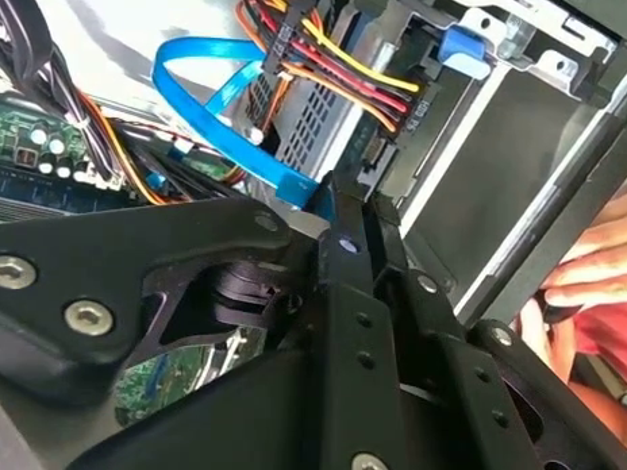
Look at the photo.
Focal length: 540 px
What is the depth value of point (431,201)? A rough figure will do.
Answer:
30 cm
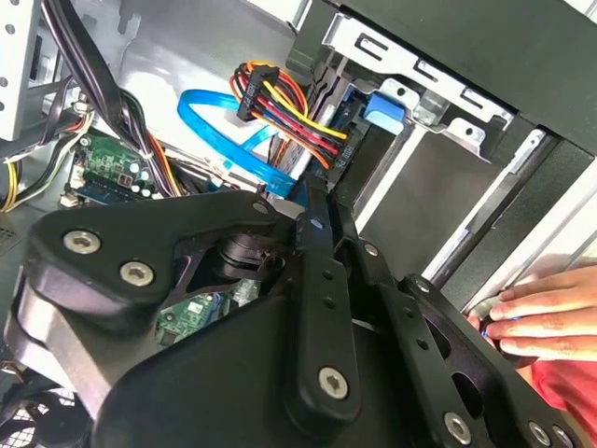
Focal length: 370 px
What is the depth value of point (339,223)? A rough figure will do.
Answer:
14 cm
